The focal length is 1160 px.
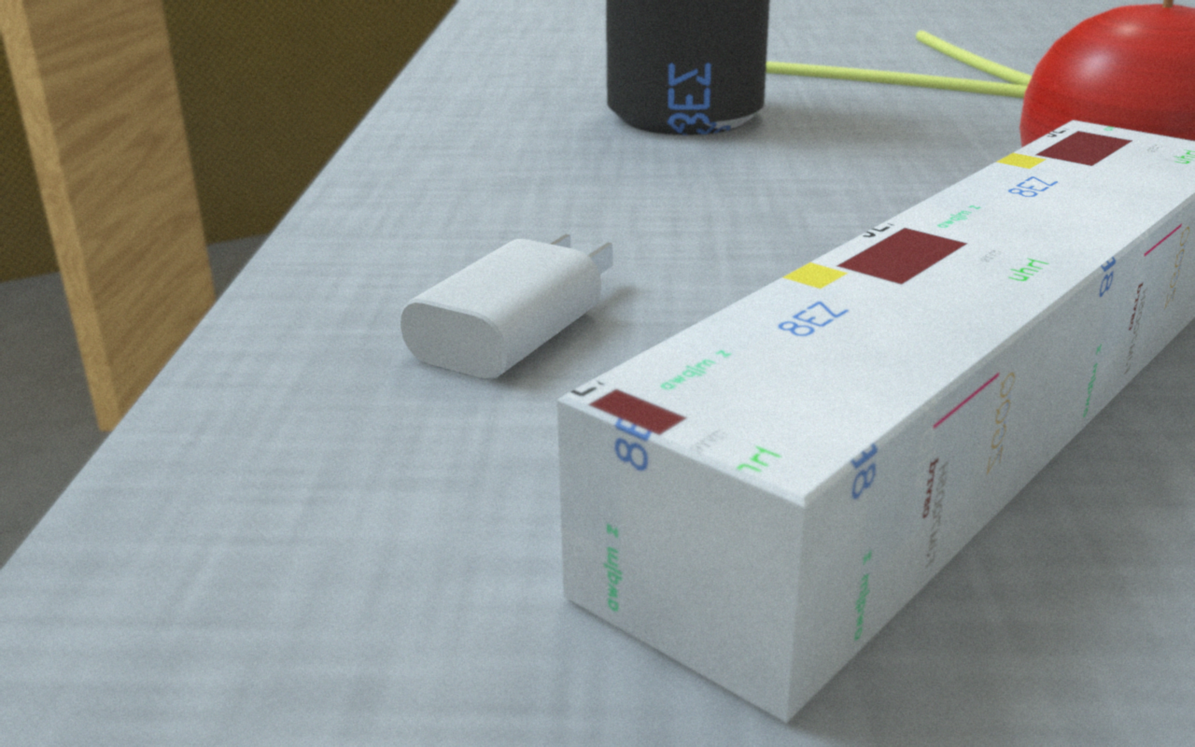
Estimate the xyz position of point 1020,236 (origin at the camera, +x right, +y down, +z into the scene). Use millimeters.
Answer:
(83, -27, 227)

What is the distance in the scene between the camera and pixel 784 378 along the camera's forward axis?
0.176m

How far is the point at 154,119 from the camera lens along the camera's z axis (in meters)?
2.038

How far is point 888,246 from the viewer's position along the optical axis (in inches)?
8.80

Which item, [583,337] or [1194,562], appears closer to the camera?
[1194,562]

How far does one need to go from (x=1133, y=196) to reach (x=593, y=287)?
0.396 feet

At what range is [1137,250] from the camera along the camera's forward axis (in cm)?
22.6

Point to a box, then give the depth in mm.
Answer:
[870,410], 167 mm

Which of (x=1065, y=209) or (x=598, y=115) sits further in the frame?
(x=598, y=115)

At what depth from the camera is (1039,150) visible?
0.276 metres

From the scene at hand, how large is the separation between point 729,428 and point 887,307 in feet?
0.165

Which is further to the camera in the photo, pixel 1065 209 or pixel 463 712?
pixel 1065 209

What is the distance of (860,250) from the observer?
0.222m

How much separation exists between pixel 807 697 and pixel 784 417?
0.133 ft

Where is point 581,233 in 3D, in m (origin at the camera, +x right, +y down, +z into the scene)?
(-0.005, -0.041, 0.338)

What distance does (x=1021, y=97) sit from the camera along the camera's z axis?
0.463 m

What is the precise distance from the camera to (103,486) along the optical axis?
8.77 inches

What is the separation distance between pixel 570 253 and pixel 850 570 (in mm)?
136
